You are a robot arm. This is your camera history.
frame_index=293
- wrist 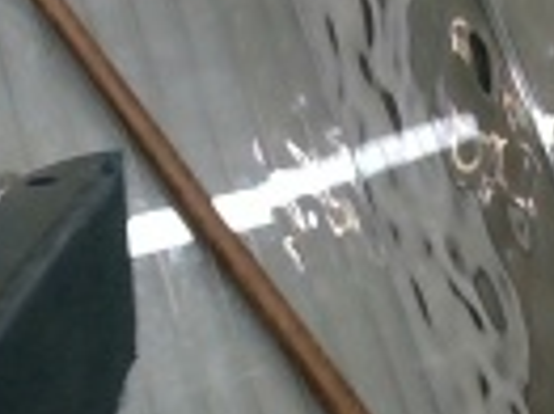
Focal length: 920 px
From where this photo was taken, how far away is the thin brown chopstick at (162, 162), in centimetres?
approximately 20.1 centimeters

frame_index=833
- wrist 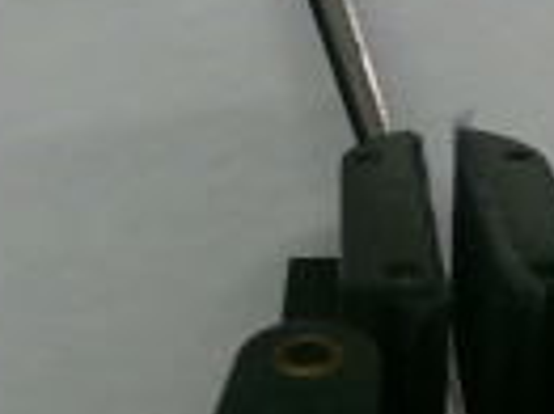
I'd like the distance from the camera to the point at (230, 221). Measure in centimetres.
approximately 12.2 centimeters

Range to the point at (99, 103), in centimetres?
approximately 12.4 centimeters

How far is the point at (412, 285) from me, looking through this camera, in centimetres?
approximately 7.5 centimeters

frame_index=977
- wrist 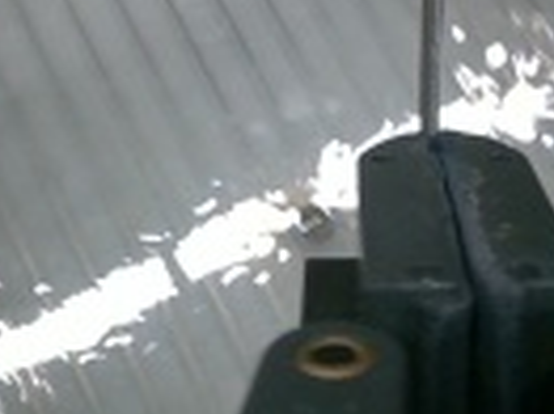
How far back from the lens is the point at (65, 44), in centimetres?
approximately 21.1 centimeters

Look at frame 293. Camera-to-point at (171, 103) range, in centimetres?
approximately 20.9 centimeters

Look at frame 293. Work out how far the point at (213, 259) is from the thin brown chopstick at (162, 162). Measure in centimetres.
approximately 2.4 centimeters

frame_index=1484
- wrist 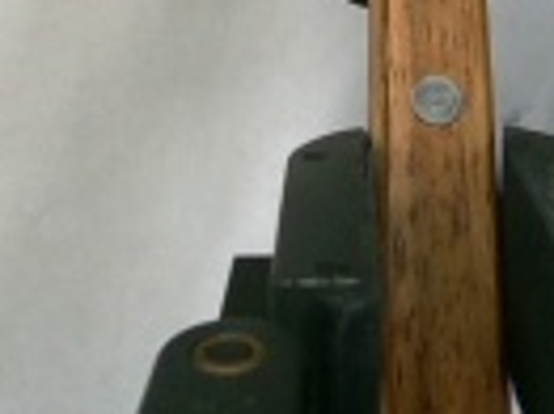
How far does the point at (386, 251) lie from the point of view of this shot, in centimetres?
approximately 8.6 centimeters

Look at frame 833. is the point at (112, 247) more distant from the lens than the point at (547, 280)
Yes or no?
yes

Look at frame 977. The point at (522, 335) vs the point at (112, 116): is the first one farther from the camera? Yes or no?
no

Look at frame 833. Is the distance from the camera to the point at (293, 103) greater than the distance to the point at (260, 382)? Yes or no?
yes

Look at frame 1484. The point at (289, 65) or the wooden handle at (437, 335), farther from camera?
the point at (289, 65)

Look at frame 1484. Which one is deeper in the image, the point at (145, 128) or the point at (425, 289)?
the point at (145, 128)

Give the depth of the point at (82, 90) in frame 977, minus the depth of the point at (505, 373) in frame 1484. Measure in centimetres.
12.5 centimeters

